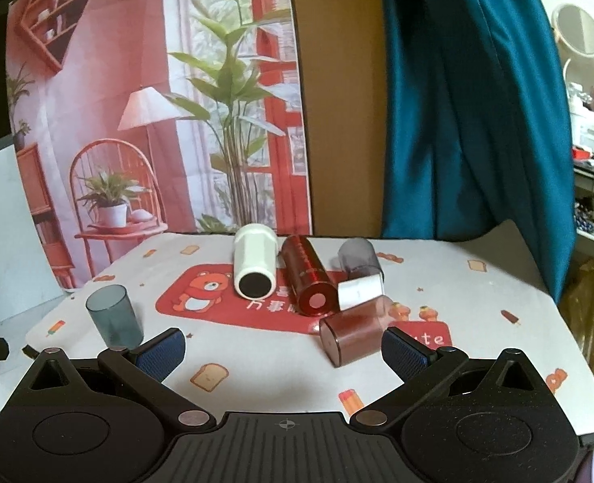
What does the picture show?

A black two-fingered gripper faces a table with several cups and bottles on a patterned cloth, with a pink room backdrop and a blue curtain behind.

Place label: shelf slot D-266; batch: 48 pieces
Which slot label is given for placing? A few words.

Shelf slot D-266

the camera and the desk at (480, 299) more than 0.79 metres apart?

No

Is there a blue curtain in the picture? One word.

Yes

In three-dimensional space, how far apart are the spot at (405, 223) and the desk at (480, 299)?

About 0.267 metres

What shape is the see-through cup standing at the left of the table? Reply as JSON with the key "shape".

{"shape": "cylindrical"}

